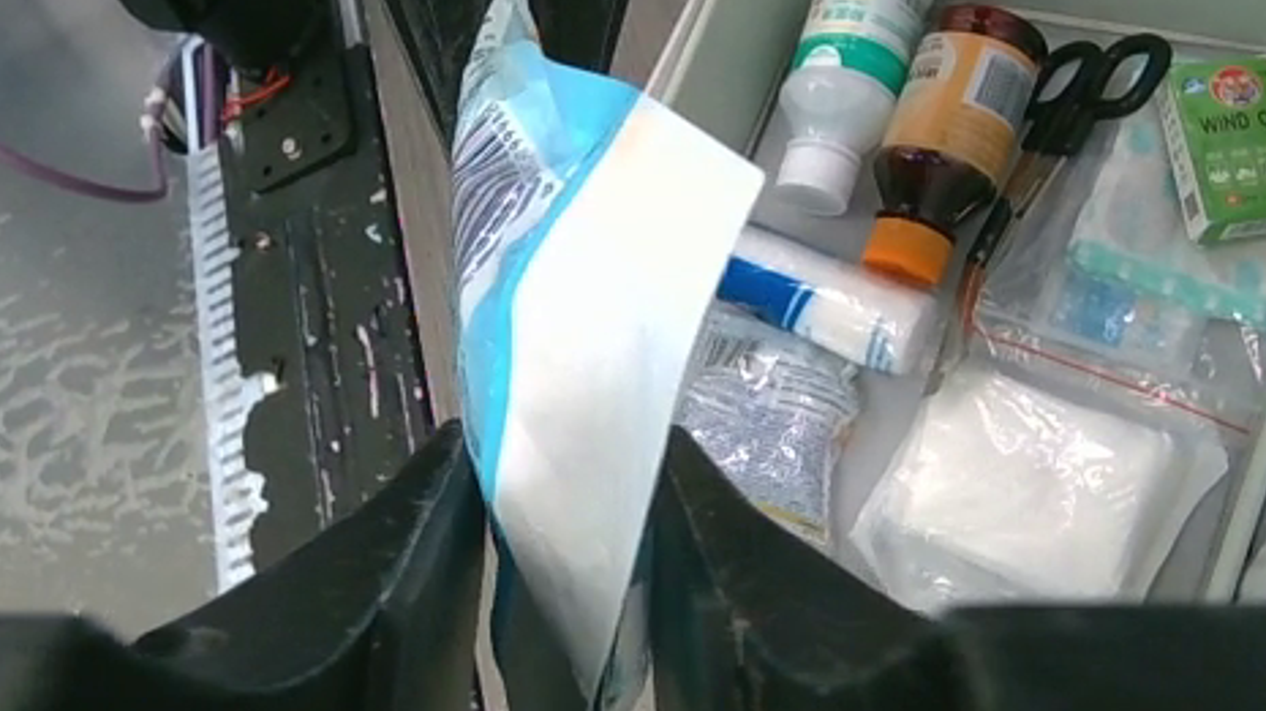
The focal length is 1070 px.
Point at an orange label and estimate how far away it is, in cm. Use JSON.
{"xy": [965, 93], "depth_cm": 37.5}
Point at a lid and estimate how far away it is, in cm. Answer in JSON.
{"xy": [905, 249], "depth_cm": 37.7}
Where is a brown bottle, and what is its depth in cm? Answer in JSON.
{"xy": [940, 167], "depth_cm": 37.4}
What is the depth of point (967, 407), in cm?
36.3
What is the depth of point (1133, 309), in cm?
34.9
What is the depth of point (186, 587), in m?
0.520
